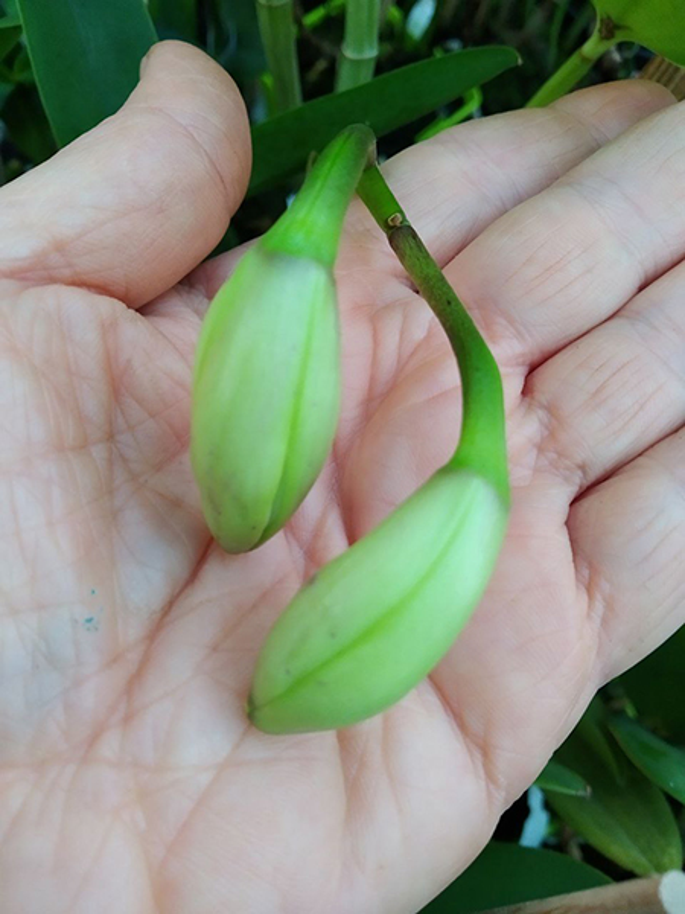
Operator: From the camera's point of view, how much farther is the plant leaf at pixel (369, 108) than the pair of flower buds at pixel (286, 456) (cm)? No need to be exact. Just the number.
Robot: 9
Operator: Find the distance between the green flower bud at pixel (273, 361) and the camera. Answer in cm. No need to be exact. Just the number.
Robot: 23
Operator: Report the point-to-point distance between the plant leaf at pixel (369, 108) and point (469, 471). Answer in cm. No need to be exact. Just the number.
Robot: 12
Operator: What's the depth to point (256, 765) (cm)? No need to be exact. Just the number.
Robot: 27
Operator: From the orchid flower bud at pixel (404, 555), how far is the green flower bud at pixel (273, 361) (cm)? No need to be exact. Just the number.
Robot: 3
Operator: Point (399, 434) — depth (cm)? No need to be exact. Just the number.
Robot: 31
Operator: Give me the range from the camera to the orchid flower bud at pixel (404, 555). Answer in cm. No need to be exact. Just the number.
Robot: 23
